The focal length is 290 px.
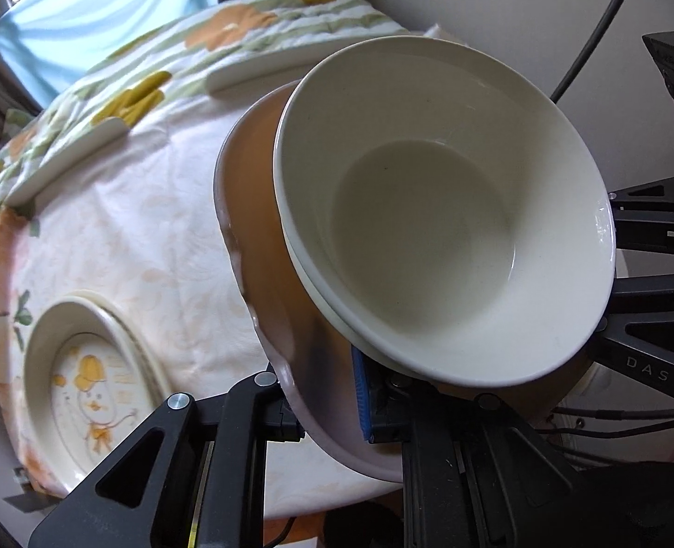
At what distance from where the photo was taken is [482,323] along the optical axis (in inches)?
3.86

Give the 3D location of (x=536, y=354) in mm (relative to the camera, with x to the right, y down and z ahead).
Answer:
(55, 23, 63)

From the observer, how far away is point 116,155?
0.221 m

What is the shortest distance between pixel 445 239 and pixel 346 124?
5.9 centimetres

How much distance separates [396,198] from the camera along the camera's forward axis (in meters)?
0.110

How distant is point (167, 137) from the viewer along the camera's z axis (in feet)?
0.748

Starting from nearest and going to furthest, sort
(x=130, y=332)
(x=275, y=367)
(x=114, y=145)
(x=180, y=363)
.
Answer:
(x=275, y=367), (x=130, y=332), (x=180, y=363), (x=114, y=145)

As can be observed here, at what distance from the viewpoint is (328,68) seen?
7.2 centimetres

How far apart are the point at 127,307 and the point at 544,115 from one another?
281 millimetres

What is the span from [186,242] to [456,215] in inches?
7.36

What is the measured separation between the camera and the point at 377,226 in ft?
0.354

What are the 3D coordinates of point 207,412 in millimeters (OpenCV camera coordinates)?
(-37, 41, 71)

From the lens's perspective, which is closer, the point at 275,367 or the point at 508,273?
the point at 275,367

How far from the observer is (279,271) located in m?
0.084

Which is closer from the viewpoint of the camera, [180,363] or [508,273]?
[508,273]

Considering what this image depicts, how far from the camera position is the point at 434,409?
0.068 meters

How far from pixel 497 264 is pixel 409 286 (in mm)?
41

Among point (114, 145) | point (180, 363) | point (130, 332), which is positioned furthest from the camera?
point (114, 145)

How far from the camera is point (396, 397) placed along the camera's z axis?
0.075 metres

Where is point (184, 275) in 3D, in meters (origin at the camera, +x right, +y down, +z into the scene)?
(-0.112, 0.003, 0.190)

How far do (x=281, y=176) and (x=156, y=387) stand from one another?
150 millimetres

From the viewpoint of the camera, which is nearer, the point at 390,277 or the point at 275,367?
the point at 275,367

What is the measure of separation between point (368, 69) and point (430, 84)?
0.028 meters
